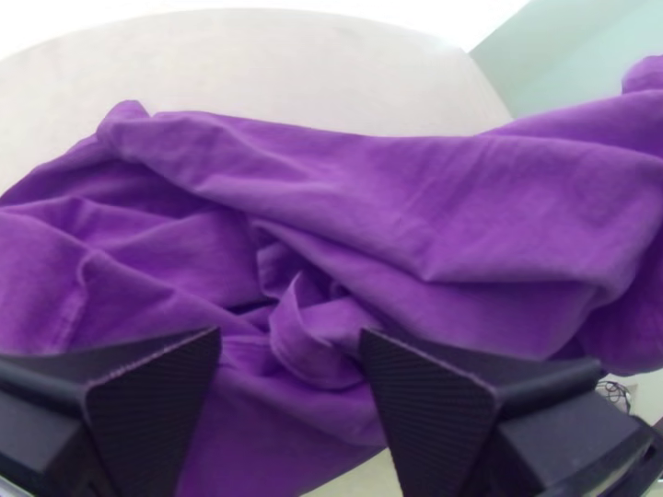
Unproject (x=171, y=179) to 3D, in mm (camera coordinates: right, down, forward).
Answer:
(-73, -32, 131)

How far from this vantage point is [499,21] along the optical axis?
56.8 centimetres

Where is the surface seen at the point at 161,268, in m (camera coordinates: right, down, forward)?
(-0.073, 0.008, 0.124)

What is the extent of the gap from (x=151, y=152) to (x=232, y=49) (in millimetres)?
148

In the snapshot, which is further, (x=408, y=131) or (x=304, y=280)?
(x=408, y=131)

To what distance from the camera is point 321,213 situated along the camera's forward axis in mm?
132

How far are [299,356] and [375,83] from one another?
27.0 cm

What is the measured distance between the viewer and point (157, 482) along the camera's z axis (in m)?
0.055

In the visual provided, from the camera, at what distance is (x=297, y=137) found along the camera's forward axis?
0.157 metres

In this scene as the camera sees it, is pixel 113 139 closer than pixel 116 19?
Yes

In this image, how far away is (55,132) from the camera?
0.436 ft

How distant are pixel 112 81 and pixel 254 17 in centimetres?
15.3

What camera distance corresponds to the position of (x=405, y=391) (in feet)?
0.250

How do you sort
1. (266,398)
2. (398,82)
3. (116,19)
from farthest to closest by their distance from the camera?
1. (398,82)
2. (116,19)
3. (266,398)

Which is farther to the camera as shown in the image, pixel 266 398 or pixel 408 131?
pixel 408 131

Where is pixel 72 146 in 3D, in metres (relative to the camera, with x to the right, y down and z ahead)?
(-0.150, -0.062, 0.134)

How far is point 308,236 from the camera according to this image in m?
0.135

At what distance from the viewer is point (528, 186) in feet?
0.390

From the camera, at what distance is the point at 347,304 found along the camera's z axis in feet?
0.429

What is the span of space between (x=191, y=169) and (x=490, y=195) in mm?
134

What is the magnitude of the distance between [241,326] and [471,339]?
97 millimetres

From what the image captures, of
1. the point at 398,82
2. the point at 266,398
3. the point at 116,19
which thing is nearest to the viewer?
the point at 266,398

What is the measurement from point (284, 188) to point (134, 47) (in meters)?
0.186
